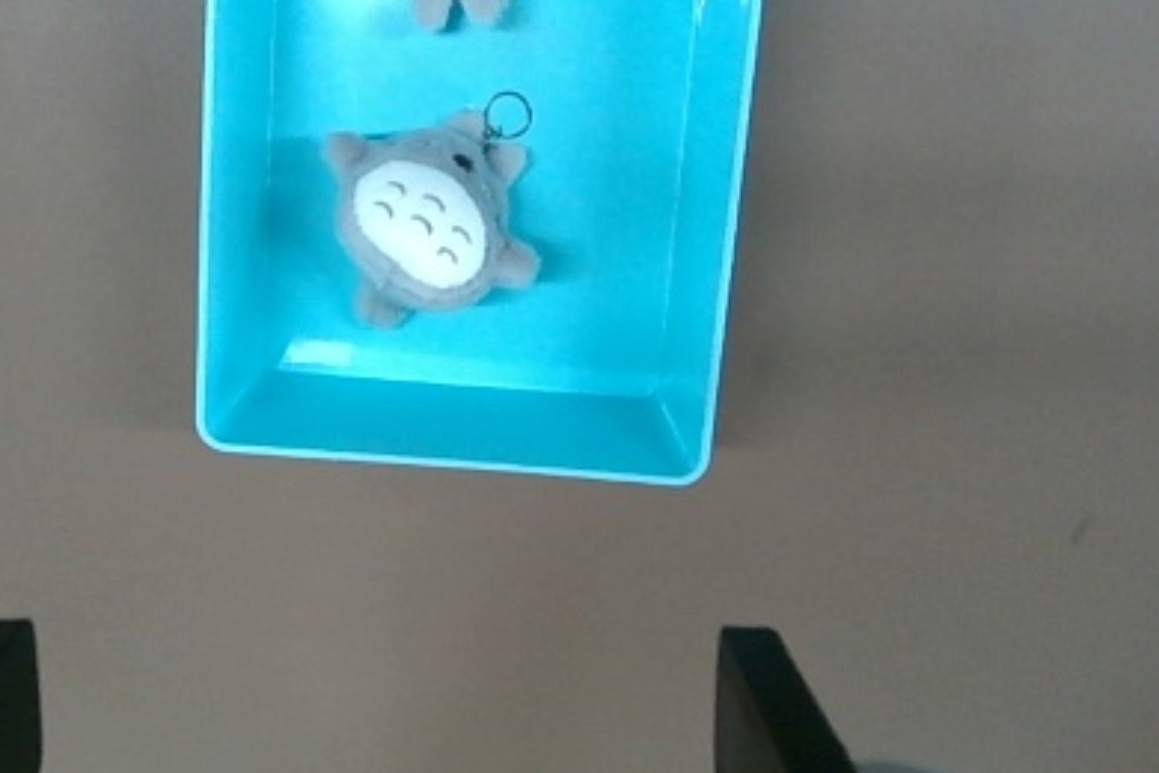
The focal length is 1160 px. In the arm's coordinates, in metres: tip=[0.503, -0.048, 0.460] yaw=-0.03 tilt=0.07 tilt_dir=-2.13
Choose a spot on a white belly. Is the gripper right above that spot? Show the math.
White belly: at (435, 224)
Going straight down, the gripper lands at: (459, 261)
Offset right in the picture ≈ -0.012 m
Offset up in the picture ≈ 0.018 m
Picture right, in the arm's axes = (cos(yaw), sin(yaw)) = (cos(-0.03), sin(-0.03)) = (1.000, -0.030)
Picture up, in the arm's axes = (-sin(yaw), cos(yaw)) = (0.030, 1.000)
Move = offset right × picture right + offset up × picture up = -0.012 × (1.000, -0.030) + 0.018 × (0.030, 1.000) = (-0.011, 0.018) m
Target = tip + move = (0.503, -0.048) + (-0.011, 0.018) = (0.492, -0.030) m
Length of the move = √((-0.011)² + 0.018²) = 0.021 m
Lined up (within 0.02 m)? 0.021 ≥ 0.02, so no
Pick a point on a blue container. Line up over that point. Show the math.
Blue container: at (245, 99)
Going straight down, the gripper lands at: (459, 261)
Offset right in the picture ≈ -0.104 m
Offset up in the picture ≈ 0.079 m
Picture right, in the arm's axes = (cos(yaw), sin(yaw)) = (cos(-0.03), sin(-0.03)) = (1.000, -0.030)
Picture up, in the arm's axes = (-sin(yaw), cos(yaw)) = (0.030, 1.000)
Move = offset right × picture right + offset up × picture up = -0.104 × (1.000, -0.030) + 0.079 × (0.030, 1.000) = (-0.102, 0.082) m
Target = tip + move = (0.503, -0.048) + (-0.102, 0.082) = (0.401, 0.034) m
Length of the move = √((-0.102)² + 0.082²) = 0.131 m
Lined up before the move (within 0.02 m)? 0.131 ≥ 0.02, so no
